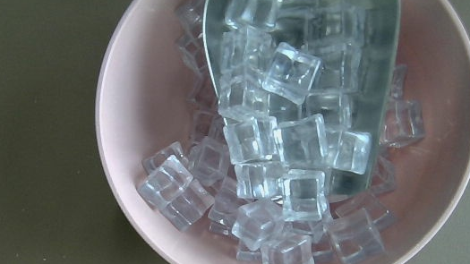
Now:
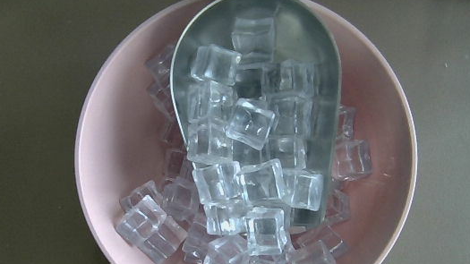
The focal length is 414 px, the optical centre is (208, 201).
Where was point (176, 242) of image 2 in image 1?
[202, 207]
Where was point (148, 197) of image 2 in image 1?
[173, 157]
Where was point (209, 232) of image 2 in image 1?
[239, 196]
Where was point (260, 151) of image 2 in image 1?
[299, 107]
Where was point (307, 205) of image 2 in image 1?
[351, 168]
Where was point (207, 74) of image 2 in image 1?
[244, 17]
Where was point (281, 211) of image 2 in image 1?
[322, 173]
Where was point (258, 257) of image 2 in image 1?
[292, 225]
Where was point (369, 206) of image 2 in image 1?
[418, 175]
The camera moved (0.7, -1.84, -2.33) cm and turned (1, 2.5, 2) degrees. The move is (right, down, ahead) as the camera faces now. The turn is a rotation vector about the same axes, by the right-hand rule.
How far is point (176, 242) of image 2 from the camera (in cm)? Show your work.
Same point in image 1: (202, 207)
Lens distortion: small
Corrected for the turn = (202, 207) rotated by (-1, -2.5, -2) degrees = (184, 215)
Parallax in y = 215 - 242 = -27 px
Pixels from centre = 215 - 201 = 14 px
Depth = (focal length * move down - pixels from centre * move ahead) / parallax = (414 * (-1.84) - 14 * (-2.33)) / (-27) = (-761.76 - (-32.62)) / (-27) = -729.14 / (-27) = 27.0 cm
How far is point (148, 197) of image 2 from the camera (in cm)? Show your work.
Same point in image 1: (173, 157)
Lens distortion: small
Corrected for the turn = (173, 157) rotated by (-1, -2.5, -2) degrees = (153, 166)
Parallax in y = 166 - 197 = -31 px
Pixels from centre = 166 - 201 = -35 px
Depth = (focal length * move down - pixels from centre * move ahead) / parallax = (414 * (-1.84) - (-35) * (-2.33)) / (-31) = (-761.76 - 81.55) / (-31) = -843.31 / (-31) = 27.2 cm
